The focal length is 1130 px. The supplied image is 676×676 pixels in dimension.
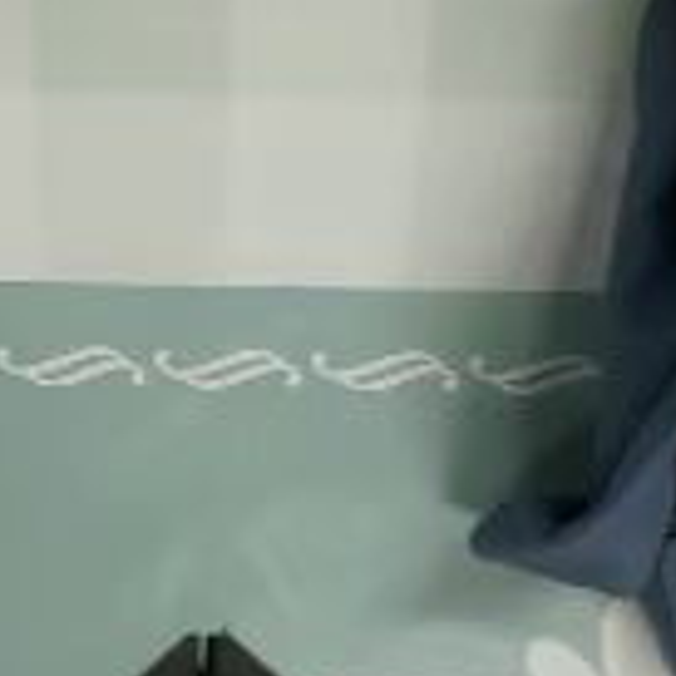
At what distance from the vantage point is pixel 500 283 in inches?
11.12

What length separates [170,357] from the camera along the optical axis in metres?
0.274

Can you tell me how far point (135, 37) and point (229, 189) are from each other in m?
0.039

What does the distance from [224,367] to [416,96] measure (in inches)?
3.02

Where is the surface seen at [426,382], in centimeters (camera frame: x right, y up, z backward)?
(2.2, -1.1, -28.6)

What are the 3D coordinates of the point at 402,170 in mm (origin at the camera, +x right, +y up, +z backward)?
(14, 39, -271)

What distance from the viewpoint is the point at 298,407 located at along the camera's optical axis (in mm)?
283

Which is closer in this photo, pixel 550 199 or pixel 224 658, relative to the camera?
pixel 224 658

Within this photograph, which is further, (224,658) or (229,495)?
(229,495)

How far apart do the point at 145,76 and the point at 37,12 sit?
2.7cm

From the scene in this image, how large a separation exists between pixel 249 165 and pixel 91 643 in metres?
0.131

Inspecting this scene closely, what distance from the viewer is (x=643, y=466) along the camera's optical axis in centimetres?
26.8

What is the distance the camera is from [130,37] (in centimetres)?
25.2

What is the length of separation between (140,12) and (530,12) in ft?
0.282

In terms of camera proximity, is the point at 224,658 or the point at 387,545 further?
the point at 387,545

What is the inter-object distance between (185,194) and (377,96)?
49mm

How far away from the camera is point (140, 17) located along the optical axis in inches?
9.89

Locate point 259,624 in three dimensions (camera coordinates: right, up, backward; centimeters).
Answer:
(-2.0, -7.5, -29.3)

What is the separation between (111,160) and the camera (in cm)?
25.9

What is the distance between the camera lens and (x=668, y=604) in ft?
0.969

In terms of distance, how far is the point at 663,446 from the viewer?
0.872ft
